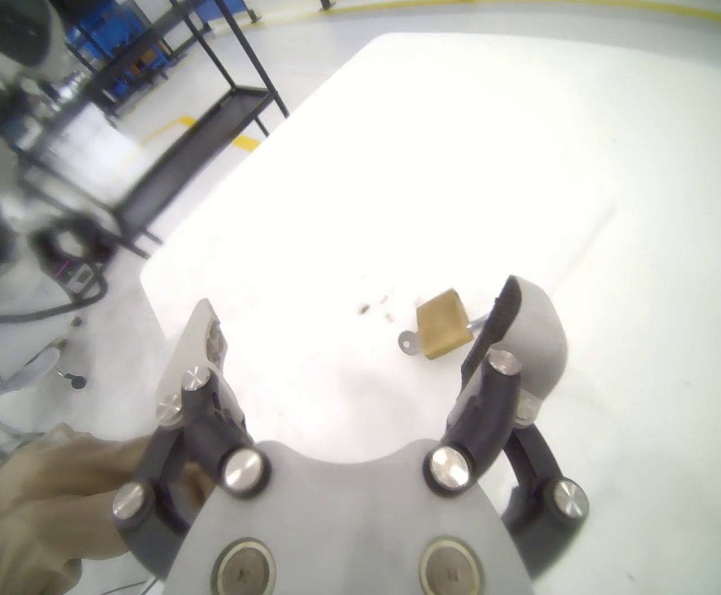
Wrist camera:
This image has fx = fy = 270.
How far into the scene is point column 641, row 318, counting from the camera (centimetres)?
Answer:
16.5
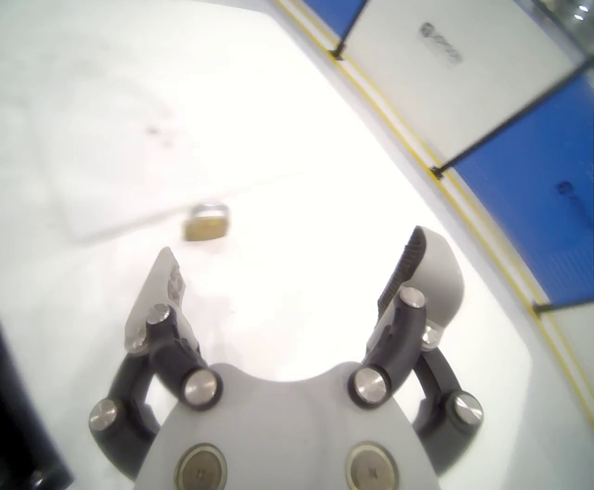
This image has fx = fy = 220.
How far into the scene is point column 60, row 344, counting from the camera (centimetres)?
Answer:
16.0
